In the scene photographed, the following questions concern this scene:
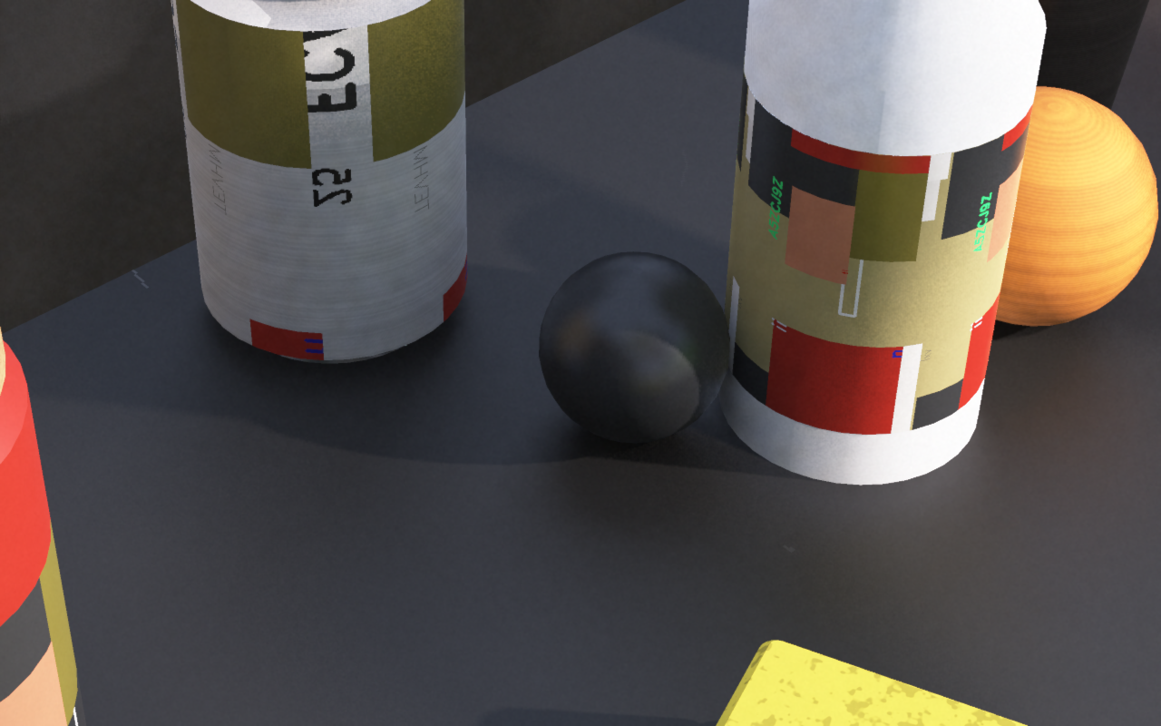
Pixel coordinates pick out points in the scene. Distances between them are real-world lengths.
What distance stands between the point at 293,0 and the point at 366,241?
6.2 cm

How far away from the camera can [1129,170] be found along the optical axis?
524 mm

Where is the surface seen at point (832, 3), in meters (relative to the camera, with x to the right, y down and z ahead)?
(0.049, -0.070, 0.446)

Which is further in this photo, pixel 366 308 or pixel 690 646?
pixel 366 308

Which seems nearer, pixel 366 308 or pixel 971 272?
pixel 971 272

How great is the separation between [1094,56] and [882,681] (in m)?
0.222

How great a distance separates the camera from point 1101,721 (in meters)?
0.458

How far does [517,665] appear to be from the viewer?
466 mm

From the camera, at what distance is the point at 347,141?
1.616 feet

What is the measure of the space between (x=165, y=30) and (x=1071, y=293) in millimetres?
503

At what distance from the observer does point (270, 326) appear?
52.7 centimetres

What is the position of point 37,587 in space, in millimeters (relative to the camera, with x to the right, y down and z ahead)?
(-94, 39, 395)

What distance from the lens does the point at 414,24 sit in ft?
1.586

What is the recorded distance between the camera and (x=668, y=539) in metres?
0.496

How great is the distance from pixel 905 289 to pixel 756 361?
0.140 ft

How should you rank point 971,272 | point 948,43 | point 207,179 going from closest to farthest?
point 948,43
point 971,272
point 207,179

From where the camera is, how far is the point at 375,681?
46.2 centimetres

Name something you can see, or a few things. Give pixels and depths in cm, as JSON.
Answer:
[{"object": "ball", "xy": [634, 347], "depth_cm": 49.1}]
